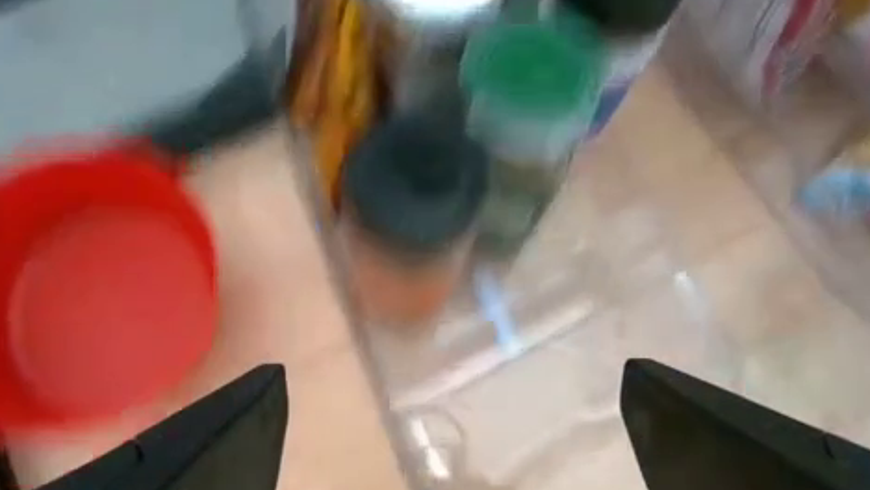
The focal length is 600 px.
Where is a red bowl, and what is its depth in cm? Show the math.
Position in the image: (56, 288)
Edge pixels: (33, 160), (85, 422)
Apparent size = √((85 - 33)² + (422 - 160)²) = 267 px
Real size ≈ 11.2 cm
Depth = focal length · real size / apparent size = 600 · 11.2 / 267 = 25.2 cm
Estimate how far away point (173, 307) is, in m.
0.273
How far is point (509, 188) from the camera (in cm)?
22.6
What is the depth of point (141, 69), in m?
0.316
